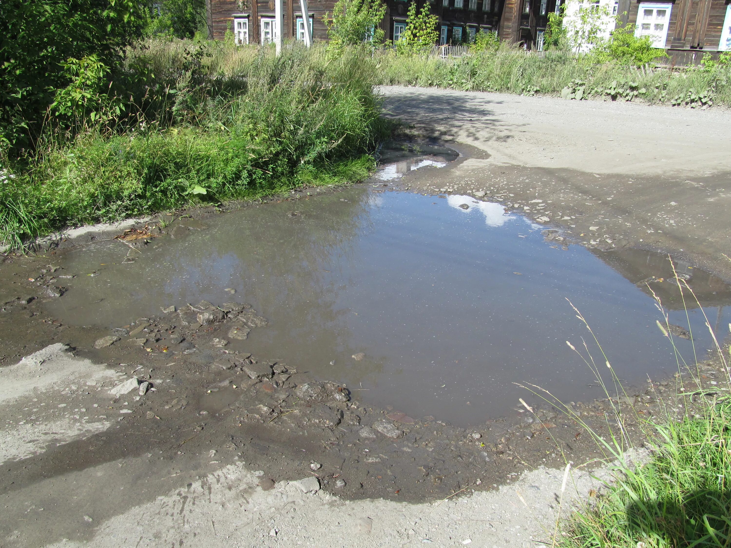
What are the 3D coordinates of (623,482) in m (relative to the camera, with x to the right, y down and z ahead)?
(1.00, 0.80, 2.09)

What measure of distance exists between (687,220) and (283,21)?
87.5ft

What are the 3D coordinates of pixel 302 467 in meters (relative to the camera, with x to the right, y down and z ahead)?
(-0.30, 0.92, 2.56)

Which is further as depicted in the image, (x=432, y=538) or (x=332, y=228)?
(x=332, y=228)

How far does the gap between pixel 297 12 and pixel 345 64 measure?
71.2ft

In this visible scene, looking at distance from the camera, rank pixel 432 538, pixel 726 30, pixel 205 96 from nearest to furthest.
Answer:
pixel 432 538 → pixel 205 96 → pixel 726 30

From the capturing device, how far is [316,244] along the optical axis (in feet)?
17.8

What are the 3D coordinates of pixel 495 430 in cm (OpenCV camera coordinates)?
(68, 82, 284)

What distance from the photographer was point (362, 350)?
358 cm

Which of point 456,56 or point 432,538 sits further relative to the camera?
point 456,56

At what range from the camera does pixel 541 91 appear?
51.8 feet

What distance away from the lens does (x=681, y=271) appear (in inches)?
185

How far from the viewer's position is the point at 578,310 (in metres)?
4.01

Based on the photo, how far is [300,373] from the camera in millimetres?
3338

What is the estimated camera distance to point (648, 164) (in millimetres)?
7746

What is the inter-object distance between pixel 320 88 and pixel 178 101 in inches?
86.1

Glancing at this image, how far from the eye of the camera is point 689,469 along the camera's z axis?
6.94ft

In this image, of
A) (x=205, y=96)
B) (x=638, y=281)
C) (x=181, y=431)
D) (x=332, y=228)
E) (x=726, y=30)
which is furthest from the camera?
(x=726, y=30)

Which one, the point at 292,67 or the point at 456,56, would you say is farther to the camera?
the point at 456,56

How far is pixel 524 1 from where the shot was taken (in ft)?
116

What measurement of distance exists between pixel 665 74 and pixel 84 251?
14.7 meters

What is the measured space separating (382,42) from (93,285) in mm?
24571

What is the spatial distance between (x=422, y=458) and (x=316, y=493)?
21.8 inches
